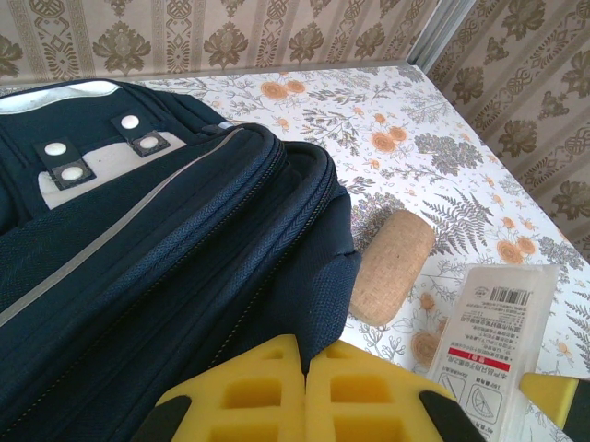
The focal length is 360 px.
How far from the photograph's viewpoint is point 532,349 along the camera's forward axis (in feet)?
0.92

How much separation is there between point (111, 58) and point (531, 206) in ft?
2.12

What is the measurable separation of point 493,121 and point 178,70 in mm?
555

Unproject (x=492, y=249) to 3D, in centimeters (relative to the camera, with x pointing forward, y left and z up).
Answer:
(49.0, -26.7, -3.8)

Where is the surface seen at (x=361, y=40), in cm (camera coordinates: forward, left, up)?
(64.3, -11.4, 32.6)

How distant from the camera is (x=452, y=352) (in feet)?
1.03

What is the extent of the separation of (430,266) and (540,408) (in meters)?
0.20

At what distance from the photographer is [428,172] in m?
0.54

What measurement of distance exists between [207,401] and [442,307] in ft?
1.32

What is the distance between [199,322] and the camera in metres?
0.11

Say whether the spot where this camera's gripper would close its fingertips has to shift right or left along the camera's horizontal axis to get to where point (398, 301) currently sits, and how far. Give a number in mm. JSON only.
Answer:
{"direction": "right", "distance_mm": 99}

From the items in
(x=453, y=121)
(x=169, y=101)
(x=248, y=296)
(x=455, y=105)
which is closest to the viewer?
(x=248, y=296)

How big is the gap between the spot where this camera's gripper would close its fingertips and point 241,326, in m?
0.03

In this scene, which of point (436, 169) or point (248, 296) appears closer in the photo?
point (248, 296)

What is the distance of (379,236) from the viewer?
401 millimetres

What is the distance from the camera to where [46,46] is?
41.1cm

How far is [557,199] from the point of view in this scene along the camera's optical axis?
60.0 cm

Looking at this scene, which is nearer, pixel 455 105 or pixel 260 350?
pixel 260 350

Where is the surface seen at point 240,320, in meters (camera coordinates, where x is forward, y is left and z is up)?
(0.112, 0.018, -0.031)

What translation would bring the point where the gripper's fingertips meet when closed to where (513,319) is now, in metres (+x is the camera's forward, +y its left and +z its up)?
(0.200, -0.176, -0.047)

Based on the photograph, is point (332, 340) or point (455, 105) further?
point (455, 105)

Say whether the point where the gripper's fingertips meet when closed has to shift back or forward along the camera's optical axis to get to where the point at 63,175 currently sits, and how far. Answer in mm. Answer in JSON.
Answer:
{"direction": "forward", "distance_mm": 170}

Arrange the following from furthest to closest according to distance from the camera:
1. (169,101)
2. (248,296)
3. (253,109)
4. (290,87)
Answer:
(290,87)
(253,109)
(169,101)
(248,296)

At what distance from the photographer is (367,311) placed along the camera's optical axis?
0.35 metres

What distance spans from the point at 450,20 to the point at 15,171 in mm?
722

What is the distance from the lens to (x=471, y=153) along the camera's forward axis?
0.60 meters

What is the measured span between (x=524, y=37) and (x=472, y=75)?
0.340 feet
